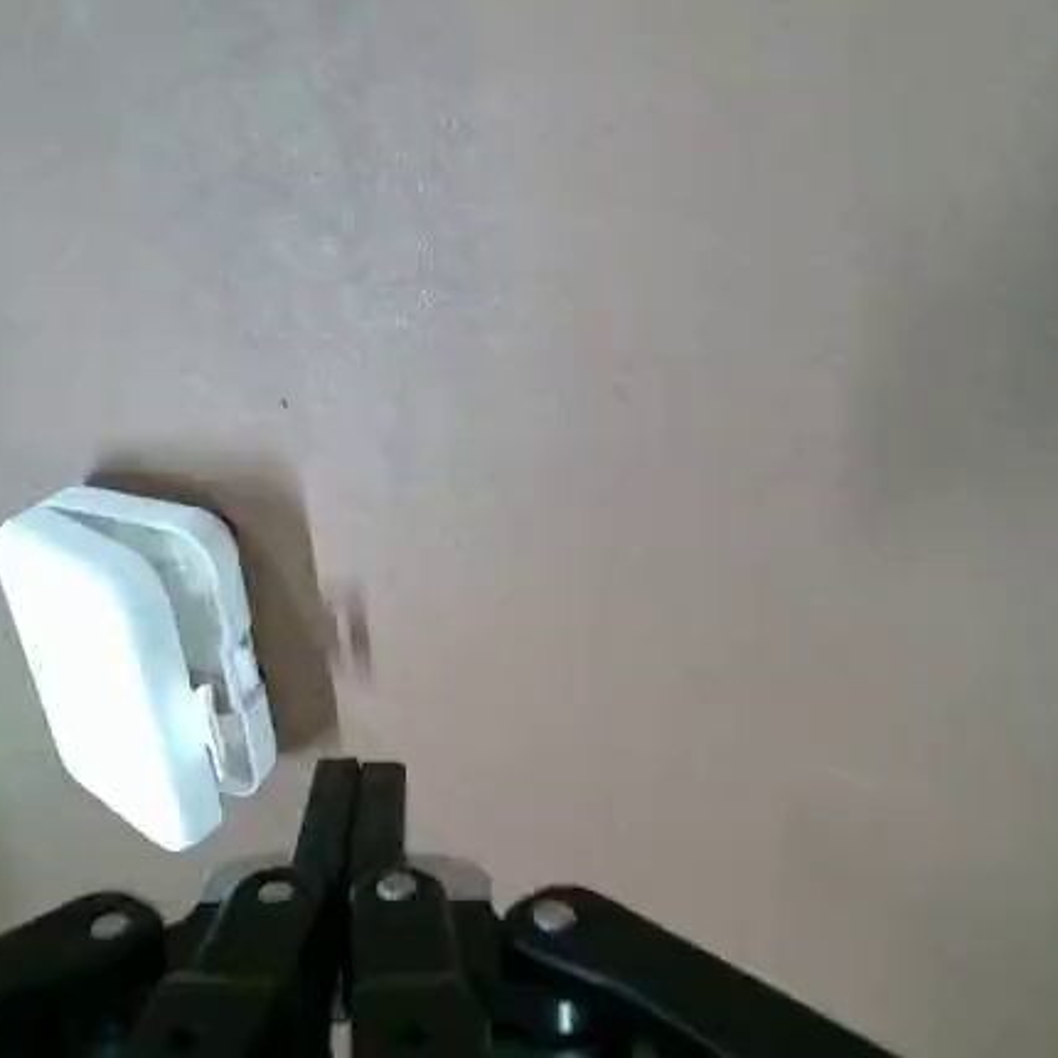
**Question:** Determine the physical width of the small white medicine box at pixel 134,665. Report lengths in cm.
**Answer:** 7.7

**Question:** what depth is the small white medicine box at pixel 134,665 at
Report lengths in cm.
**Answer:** 27.3

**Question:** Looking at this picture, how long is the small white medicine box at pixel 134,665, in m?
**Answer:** 0.118

